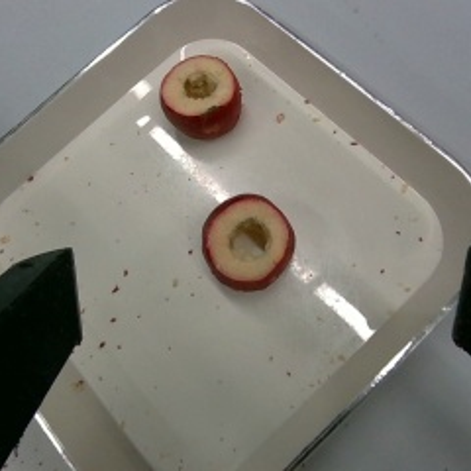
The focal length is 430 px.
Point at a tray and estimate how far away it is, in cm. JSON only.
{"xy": [214, 377], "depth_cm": 14.2}
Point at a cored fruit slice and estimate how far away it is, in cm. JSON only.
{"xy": [246, 230], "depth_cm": 13.8}
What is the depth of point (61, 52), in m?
0.192
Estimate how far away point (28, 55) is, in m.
0.193
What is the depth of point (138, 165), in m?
0.167
